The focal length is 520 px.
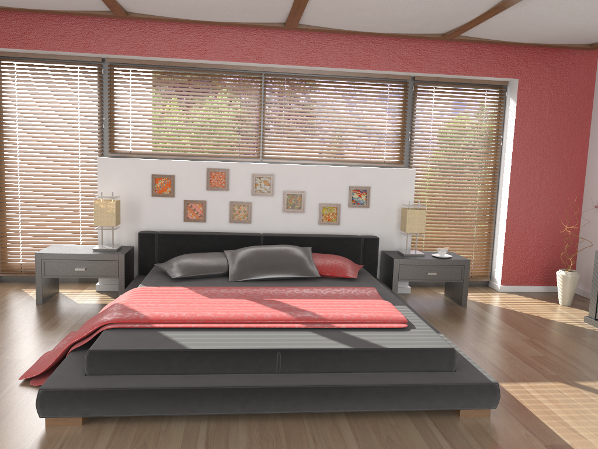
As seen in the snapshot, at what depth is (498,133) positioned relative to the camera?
5245 mm

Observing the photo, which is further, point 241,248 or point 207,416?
point 241,248

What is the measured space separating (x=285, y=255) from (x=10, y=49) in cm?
301

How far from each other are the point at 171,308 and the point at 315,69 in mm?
2887

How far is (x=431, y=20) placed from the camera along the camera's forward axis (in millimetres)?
3937

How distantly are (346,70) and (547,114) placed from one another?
203cm

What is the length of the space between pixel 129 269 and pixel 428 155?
3.05m

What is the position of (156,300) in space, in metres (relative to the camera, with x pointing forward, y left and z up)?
(3.18, 0.88, -0.46)

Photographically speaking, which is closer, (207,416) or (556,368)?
(207,416)

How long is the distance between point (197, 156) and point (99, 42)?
1.29 meters

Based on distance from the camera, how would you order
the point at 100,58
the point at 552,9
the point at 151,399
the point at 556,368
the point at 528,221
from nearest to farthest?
the point at 151,399, the point at 556,368, the point at 552,9, the point at 100,58, the point at 528,221

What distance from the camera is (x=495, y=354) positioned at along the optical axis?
3477 mm

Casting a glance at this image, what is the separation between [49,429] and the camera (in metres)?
2.33

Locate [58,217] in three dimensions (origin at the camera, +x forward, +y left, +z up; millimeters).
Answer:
(4841, 2252, 63)

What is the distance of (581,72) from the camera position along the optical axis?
5.06m

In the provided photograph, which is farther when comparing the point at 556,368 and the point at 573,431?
the point at 556,368

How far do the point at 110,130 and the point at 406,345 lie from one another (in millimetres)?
3493

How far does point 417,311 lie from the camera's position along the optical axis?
4.43 metres

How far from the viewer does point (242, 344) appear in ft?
8.60

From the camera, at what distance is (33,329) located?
3.62 meters

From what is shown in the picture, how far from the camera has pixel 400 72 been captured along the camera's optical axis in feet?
16.0

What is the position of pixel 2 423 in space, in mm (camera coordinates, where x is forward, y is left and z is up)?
(2366, 1354, -908)

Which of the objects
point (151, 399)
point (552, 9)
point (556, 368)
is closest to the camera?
point (151, 399)
